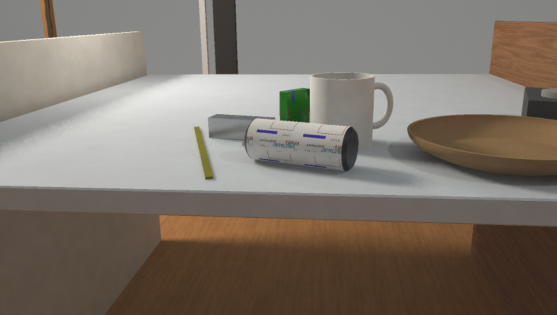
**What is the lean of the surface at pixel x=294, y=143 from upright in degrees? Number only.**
15

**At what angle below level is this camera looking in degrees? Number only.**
16

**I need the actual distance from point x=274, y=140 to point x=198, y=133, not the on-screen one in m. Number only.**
0.22

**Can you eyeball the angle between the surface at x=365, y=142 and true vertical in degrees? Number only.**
0

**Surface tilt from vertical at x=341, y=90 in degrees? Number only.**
0

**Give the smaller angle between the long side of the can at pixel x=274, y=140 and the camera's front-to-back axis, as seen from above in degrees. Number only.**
64

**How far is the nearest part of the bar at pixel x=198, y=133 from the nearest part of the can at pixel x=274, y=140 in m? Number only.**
0.05

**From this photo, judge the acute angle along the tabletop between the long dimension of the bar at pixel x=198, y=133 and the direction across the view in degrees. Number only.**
78

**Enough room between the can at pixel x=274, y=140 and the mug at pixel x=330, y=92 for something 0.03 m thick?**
Yep.

